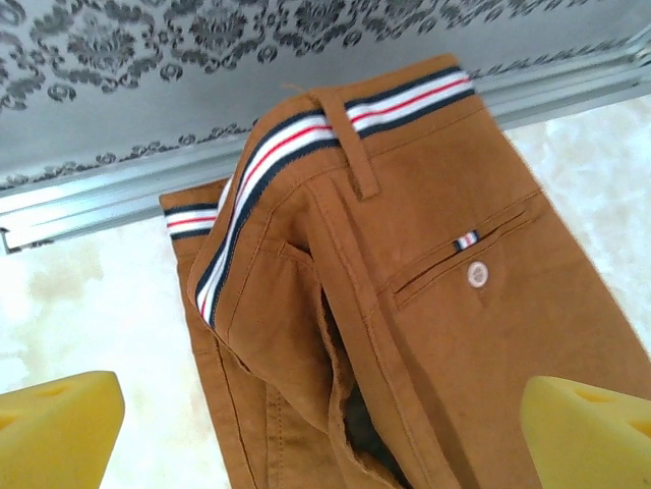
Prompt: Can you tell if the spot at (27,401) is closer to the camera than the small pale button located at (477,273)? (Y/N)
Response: Y

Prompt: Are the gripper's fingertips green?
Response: No, the gripper's fingertips are yellow.

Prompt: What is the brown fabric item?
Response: A pair of trousers or shorts

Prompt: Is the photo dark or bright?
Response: Bright, washed out in places

